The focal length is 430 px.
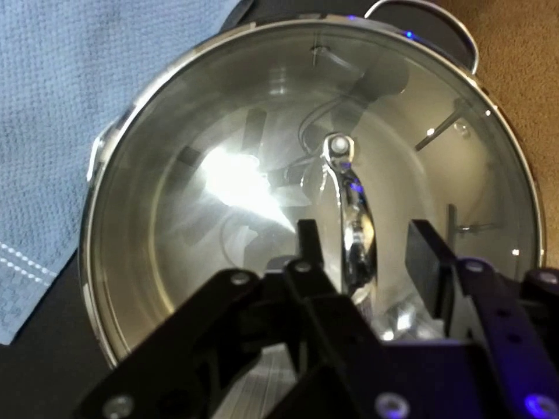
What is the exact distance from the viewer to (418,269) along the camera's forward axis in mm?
157

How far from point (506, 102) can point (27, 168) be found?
109.3cm

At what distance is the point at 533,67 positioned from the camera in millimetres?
1063

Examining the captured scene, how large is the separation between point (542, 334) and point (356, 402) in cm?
7.4

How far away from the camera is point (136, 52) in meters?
0.317

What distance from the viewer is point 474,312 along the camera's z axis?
3.83 inches

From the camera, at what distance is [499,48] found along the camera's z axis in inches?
41.49

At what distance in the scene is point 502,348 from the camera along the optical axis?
84 millimetres

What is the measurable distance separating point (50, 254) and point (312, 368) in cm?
28.6

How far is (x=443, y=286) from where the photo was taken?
134mm

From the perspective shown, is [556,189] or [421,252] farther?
[556,189]

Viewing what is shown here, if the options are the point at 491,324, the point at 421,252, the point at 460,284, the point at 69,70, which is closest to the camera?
the point at 491,324

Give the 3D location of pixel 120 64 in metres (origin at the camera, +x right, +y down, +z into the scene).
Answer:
(-0.116, -0.106, 0.316)

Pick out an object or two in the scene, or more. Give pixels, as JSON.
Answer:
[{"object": "glass lid", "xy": [297, 192]}]

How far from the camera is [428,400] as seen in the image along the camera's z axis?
80 millimetres

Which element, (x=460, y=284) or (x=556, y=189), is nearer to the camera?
(x=460, y=284)

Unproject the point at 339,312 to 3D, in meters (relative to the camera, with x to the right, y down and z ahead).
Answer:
(0.014, 0.024, 0.098)
